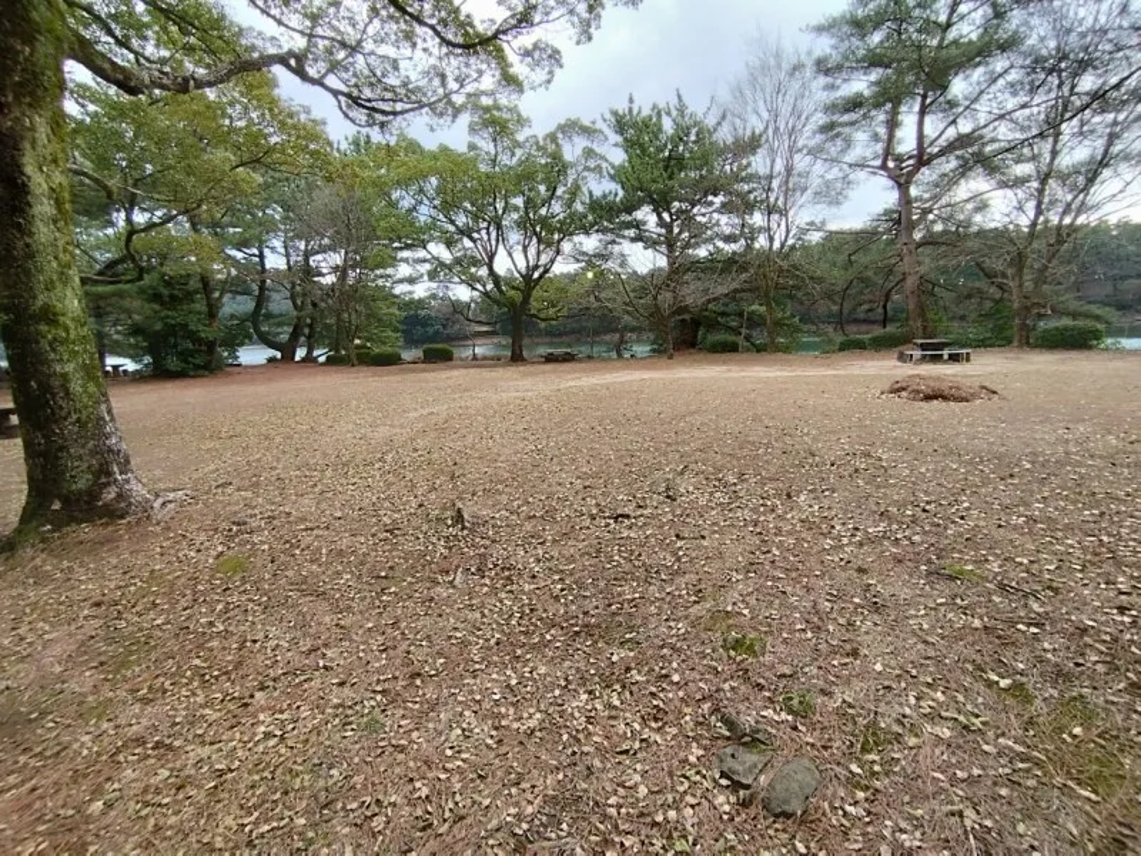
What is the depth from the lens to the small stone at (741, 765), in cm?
144.0
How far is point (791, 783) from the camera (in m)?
1.352
